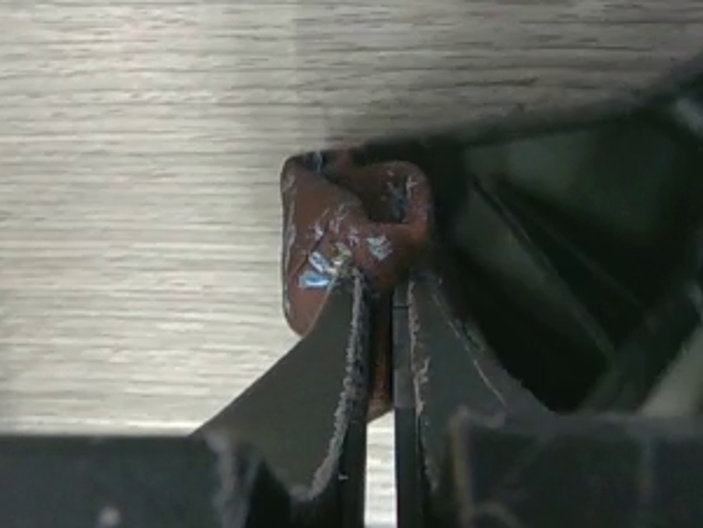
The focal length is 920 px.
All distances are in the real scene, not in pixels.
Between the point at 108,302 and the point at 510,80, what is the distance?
0.11 meters

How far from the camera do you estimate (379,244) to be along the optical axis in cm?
15.2

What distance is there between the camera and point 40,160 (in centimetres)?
22.4

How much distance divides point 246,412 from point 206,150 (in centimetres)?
13.7

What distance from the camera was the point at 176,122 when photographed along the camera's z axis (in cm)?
21.7

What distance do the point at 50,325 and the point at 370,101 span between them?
0.332ft

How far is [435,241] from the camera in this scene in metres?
0.17

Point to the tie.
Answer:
(346,239)

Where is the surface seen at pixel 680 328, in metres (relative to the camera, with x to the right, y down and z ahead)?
(0.049, 0.009, 0.133)

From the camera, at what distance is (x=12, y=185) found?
22.8 cm

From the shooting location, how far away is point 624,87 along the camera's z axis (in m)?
0.20

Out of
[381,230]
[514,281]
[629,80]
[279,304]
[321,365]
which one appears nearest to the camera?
[321,365]

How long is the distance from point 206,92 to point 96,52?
0.088 feet

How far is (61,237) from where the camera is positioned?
23.1cm

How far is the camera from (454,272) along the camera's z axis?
17.6 cm

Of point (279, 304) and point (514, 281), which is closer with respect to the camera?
point (514, 281)

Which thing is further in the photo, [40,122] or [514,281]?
[40,122]

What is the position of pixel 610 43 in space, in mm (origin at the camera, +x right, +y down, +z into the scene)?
(58, -49, 199)
